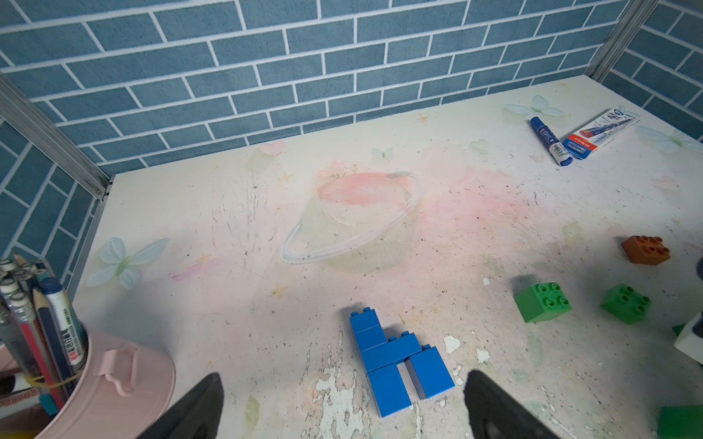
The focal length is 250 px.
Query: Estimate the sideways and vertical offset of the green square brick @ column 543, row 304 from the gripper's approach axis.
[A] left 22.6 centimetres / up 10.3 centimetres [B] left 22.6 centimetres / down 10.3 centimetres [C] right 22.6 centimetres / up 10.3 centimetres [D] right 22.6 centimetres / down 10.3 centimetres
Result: [D] right 22.6 centimetres / down 10.3 centimetres
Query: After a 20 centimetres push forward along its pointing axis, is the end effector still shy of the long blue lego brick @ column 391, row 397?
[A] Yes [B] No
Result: [B] No
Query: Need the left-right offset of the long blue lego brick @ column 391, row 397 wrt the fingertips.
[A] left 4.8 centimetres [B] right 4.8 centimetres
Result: [B] right 4.8 centimetres
